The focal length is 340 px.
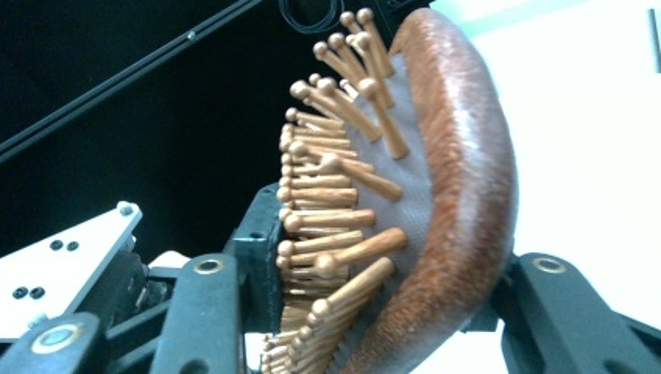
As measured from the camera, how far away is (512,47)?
1.37 metres

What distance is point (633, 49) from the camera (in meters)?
1.11

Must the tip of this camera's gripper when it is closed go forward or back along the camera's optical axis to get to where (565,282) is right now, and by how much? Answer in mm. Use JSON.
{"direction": "back", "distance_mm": 42}

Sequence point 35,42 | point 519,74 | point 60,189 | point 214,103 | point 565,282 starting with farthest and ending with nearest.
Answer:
point 519,74 > point 214,103 > point 60,189 > point 35,42 > point 565,282

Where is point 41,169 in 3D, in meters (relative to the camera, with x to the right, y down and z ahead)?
(-0.883, -0.054, 1.029)

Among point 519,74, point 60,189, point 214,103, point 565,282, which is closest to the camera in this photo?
point 565,282

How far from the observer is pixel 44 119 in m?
1.00

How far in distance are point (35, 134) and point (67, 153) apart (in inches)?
3.62

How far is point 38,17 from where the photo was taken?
95.9 centimetres

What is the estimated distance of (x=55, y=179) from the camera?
3.455ft

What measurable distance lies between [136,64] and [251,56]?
40.8 cm

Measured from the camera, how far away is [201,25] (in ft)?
3.74

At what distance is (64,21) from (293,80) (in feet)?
2.50

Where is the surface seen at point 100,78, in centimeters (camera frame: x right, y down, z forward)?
(-71.6, -33.8, 105.1)

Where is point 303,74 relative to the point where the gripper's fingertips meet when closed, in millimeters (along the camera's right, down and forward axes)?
(-120, -483, 1320)

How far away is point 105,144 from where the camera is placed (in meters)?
1.10

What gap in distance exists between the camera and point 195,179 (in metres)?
1.28

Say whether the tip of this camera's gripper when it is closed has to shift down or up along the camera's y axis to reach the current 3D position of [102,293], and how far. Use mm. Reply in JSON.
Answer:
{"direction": "down", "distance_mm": 43}

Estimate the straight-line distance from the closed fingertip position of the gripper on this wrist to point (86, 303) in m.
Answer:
0.13

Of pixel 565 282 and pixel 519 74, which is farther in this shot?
pixel 519 74

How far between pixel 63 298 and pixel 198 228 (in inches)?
49.75

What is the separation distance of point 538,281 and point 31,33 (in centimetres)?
133.5

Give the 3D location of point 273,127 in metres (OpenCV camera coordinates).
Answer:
(-0.233, -0.248, 1.409)

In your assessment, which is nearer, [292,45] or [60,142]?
[60,142]

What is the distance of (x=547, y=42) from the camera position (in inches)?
49.78

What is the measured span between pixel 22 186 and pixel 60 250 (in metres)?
1.19

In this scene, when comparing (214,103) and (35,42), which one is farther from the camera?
(214,103)
